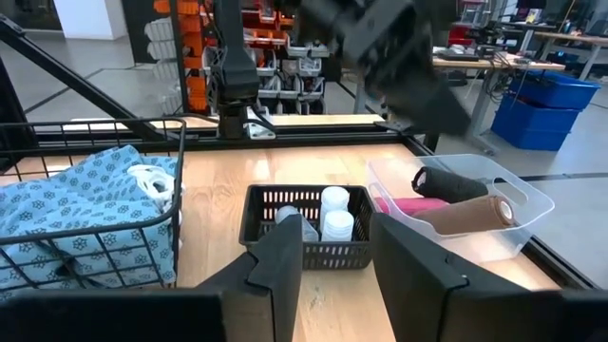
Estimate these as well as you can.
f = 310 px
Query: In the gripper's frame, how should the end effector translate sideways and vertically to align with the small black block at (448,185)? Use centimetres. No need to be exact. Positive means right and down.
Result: (+19, +11)
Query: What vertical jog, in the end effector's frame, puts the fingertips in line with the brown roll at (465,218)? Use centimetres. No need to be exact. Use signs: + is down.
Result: +11
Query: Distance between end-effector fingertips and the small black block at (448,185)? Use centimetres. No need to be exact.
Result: 36
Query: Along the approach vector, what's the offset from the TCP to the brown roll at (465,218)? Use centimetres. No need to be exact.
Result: 21
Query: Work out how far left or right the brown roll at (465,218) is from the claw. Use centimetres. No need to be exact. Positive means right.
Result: +17
